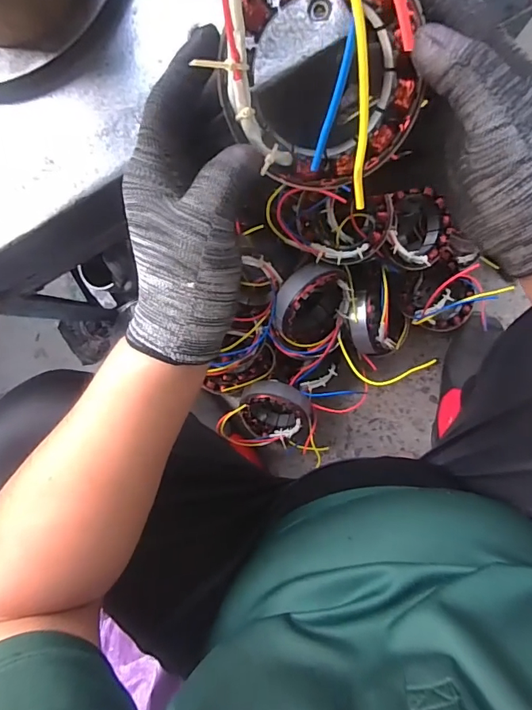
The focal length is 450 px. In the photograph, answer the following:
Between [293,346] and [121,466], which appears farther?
[293,346]

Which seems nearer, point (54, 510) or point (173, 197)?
point (173, 197)

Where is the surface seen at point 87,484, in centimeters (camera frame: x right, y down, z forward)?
(-11.6, 8.4, 29.4)

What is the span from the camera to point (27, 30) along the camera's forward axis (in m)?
0.35

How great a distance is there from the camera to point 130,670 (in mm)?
664

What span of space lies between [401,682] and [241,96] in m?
0.34

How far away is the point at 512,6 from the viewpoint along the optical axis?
1.796 feet

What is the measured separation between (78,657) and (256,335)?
45.9 cm

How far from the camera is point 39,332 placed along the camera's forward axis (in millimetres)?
841

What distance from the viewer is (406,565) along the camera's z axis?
1.002ft

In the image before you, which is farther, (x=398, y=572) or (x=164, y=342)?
(x=398, y=572)

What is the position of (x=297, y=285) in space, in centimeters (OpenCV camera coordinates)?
(4.1, -8.8, 58.1)

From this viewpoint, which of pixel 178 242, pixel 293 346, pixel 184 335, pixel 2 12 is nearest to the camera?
pixel 178 242

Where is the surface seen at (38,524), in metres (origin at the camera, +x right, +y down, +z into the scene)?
(-0.149, 0.111, 0.297)

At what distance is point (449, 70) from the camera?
227mm

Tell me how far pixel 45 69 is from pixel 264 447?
631 mm

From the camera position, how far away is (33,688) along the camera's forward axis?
25.3 cm

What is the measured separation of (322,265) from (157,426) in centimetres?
36.2

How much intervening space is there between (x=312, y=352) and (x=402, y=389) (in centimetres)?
26.4

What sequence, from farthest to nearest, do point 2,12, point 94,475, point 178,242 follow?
point 2,12 → point 94,475 → point 178,242

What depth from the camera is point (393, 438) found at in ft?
2.71

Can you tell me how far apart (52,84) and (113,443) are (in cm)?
31.4

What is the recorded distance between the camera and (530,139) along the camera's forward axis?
0.22 m
